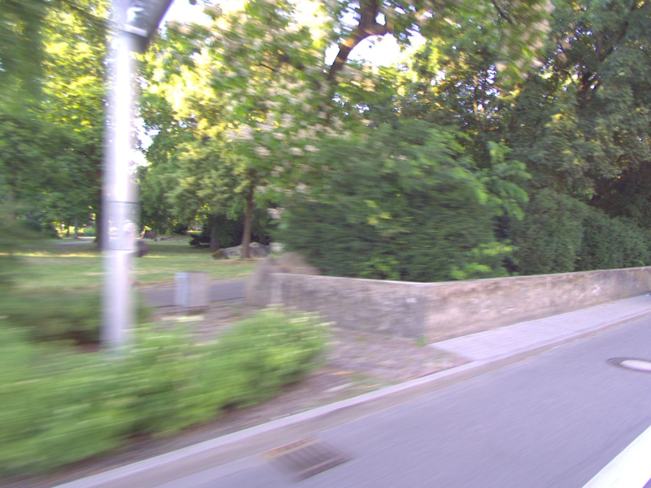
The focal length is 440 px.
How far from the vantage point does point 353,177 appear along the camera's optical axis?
26.1 ft

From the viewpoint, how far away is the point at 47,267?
18.1m

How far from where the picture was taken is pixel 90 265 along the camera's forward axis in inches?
775

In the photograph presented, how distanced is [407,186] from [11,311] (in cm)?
560

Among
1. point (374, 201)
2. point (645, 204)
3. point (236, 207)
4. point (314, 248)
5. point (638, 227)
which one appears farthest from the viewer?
point (236, 207)

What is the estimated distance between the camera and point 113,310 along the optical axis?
5.31 meters

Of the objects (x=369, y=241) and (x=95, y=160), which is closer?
(x=369, y=241)

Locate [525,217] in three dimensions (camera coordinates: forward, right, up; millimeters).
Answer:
(11592, 5291, 670)

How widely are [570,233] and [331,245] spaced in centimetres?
785

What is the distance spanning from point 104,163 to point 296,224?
31.8m

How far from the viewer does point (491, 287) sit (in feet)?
23.0

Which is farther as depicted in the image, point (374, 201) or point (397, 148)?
point (397, 148)

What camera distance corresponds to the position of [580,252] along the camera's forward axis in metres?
14.1

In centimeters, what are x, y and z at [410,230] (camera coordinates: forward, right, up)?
(764, 148, 23)

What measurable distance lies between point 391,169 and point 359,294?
2.10 meters

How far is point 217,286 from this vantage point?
11555mm

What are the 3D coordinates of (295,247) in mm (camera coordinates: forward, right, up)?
(8159, -549, -59)

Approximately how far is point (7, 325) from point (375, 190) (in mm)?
5363

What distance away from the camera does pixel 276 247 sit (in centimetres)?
905

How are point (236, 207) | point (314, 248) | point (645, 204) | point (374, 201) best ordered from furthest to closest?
point (236, 207) → point (645, 204) → point (314, 248) → point (374, 201)

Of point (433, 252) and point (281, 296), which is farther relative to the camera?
point (433, 252)

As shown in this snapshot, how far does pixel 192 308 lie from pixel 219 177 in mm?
12565

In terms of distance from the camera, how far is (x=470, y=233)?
26.1 ft
